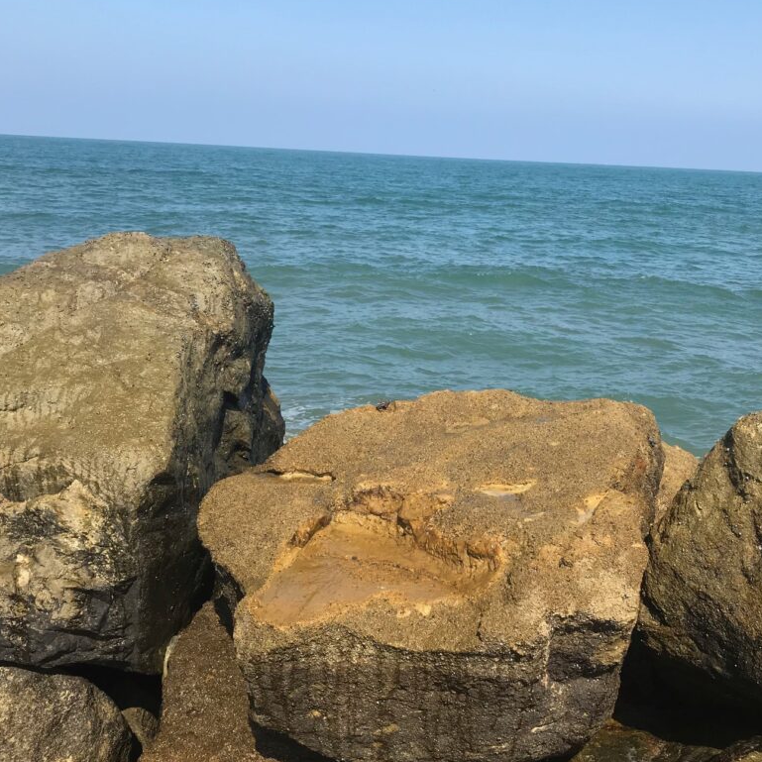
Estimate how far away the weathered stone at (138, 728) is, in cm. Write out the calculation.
Edge pixels: (124, 708), (148, 745)
Physical size ~ 17.8 cm
Apparent size = sqrt((148 - 124)**2 + (745 - 708)**2) = 44 px
Focal length ~ 870 px
Depth = focal length * physical size / apparent size = 870 * 17.8 / 44 = 352.0 cm
